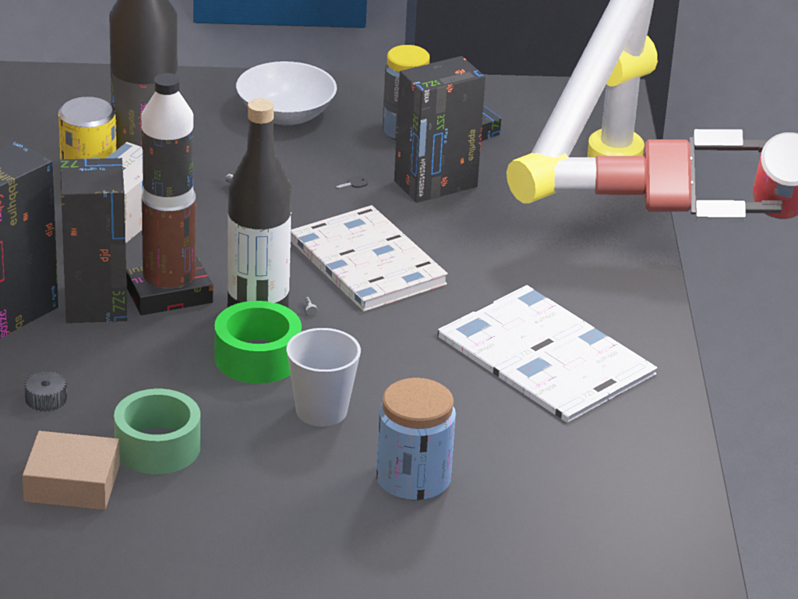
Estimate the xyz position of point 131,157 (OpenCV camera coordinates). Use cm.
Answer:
(-34.8, -18.5, 330.8)

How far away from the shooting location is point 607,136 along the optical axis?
345.5 centimetres

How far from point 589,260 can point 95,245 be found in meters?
0.65

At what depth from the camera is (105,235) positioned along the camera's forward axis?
10.041 ft

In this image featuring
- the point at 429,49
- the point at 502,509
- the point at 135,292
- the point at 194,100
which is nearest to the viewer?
the point at 502,509

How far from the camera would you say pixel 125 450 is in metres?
2.89

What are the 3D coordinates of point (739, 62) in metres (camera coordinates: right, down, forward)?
(0.697, -0.486, 5.213)

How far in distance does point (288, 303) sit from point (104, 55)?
207.6 centimetres

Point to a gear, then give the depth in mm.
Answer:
(45, 391), 2974 mm

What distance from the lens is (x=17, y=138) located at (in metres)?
3.48

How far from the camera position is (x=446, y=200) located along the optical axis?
11.143 ft

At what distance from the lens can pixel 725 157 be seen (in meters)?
4.90

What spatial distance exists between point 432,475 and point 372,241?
0.51 metres

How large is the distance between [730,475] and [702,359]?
1.032 feet

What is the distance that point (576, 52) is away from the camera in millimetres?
4432

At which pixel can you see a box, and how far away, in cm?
[168,298], 314.8 cm

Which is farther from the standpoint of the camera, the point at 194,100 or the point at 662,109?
the point at 662,109

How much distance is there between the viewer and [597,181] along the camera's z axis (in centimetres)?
321.7
